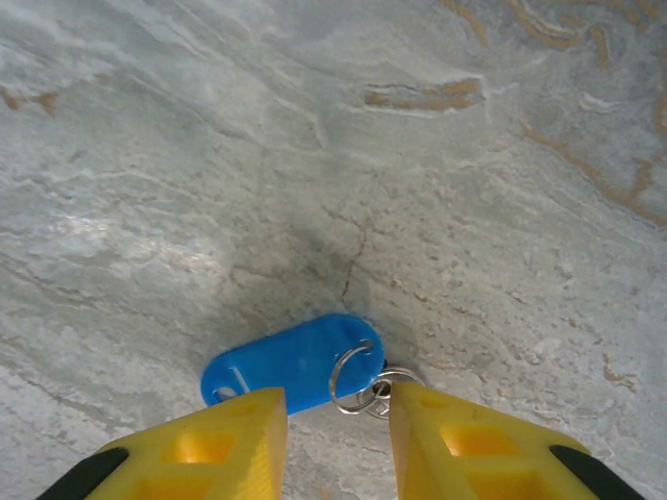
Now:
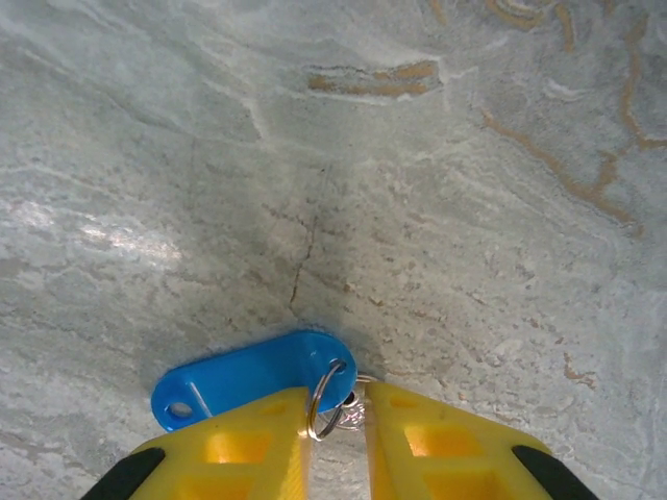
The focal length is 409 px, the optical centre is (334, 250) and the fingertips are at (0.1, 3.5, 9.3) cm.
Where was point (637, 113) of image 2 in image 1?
out of view
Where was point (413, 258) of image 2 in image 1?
[455, 257]
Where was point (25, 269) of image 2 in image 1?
[117, 260]
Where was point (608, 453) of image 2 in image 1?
[651, 460]
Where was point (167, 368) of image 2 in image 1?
[221, 353]
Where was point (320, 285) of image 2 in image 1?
[370, 281]
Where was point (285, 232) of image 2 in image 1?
[340, 231]
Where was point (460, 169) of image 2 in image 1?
[500, 175]
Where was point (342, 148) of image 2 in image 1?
[393, 156]
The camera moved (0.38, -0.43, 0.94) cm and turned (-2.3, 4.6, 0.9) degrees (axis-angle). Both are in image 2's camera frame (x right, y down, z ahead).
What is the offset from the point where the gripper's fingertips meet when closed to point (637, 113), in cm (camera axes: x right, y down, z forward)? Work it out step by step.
In image 1: out of view, so can't triangulate
Depth ≈ 8.0 cm
Right of the camera = (x - centre x) × depth / focal length = (637 - 334) × 8.0 / 409 = 5.9 cm
Down from the camera = (y - centre y) × depth / focal length = (113 - 250) × 8.0 / 409 = -2.7 cm
From the fingertips = (right, down, depth) - fingertips = (5.9, -2.7, 8.0) - (0.1, 3.5, 9.3) = (5.8, -6.2, -1.3) cm
Is that point where the fingertips would close? no
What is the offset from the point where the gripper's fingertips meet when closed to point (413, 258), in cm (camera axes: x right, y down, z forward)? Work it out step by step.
In image 1: (455, 257)
Lens distortion: small
With the camera's turn undone = (455, 257) rotated by (2.3, -4.6, -0.9) degrees = (420, 239)
Disparity in y = 239 - 258 = -19 px
Pixels from centre = 239 - 250 = -11 px
Depth = (focal length × move down - pixels from centre × move ahead) / disparity = (409 × (-0.43) - (-11) × 0.94) / (-19) = (-175.87 - (-10.34)) / (-19) = -165.53 / (-19) = 8.7 cm
Right of the camera = (x - centre x) × depth / focal length = (413 - 334) × 8.7 / 409 = 1.7 cm
Down from the camera = (y - centre y) × depth / focal length = (258 - 250) × 8.7 / 409 = 0.2 cm
From the fingertips = (right, down, depth) - fingertips = (1.7, 0.2, 8.7) - (0.1, 3.5, 9.3) = (1.6, -3.3, -0.6) cm
Is that point where the fingertips would close? no
